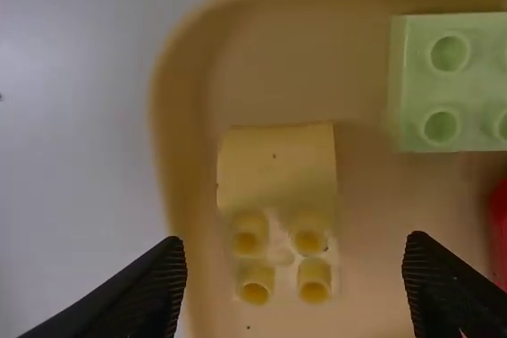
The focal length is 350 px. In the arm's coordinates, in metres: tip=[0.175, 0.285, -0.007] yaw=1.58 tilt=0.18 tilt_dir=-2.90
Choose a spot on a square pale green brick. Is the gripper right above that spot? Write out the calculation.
Square pale green brick: at (477, 83)
Where the gripper would land: (295, 253)
Offset right in the image ~ 0.040 m
Offset up in the image ~ 0.047 m
Image right, in the arm's axes = (cos(yaw), sin(yaw)) = (cos(1.58), sin(1.58)) = (-0.009, 1.000)
Image up, in the arm's axes = (-sin(yaw), cos(yaw)) = (-1.000, -0.009)
Move = offset right * image right + offset up * image up = 0.040 * (-0.009, 1.000) + 0.047 * (-1.000, -0.009) = (-0.047, 0.040) m
Target = tip + move = (0.175, 0.285) + (-0.047, 0.040) = (0.128, 0.325) m
Distance to move = sqrt((-0.047)**2 + 0.040**2) = 0.062 m
Lined up (within 0.02 m)? 0.062 >= 0.02, so no
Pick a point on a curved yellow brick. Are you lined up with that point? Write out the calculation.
Curved yellow brick: at (276, 167)
Where the gripper would land: (295, 253)
Offset right in the image ~ -0.005 m
Offset up in the image ~ 0.024 m
Image right, in the arm's axes = (cos(yaw), sin(yaw)) = (cos(1.58), sin(1.58)) = (-0.009, 1.000)
Image up, in the arm's axes = (-sin(yaw), cos(yaw)) = (-1.000, -0.009)
Move = offset right * image right + offset up * image up = -0.005 * (-0.009, 1.000) + 0.024 * (-1.000, -0.009) = (-0.024, -0.005) m
Target = tip + move = (0.175, 0.285) + (-0.024, -0.005) = (0.151, 0.280) m
Distance to move = sqrt((-0.024)**2 + (-0.005)**2) = 0.025 m
Lined up (within 0.02 m)? 0.025 >= 0.02, so no
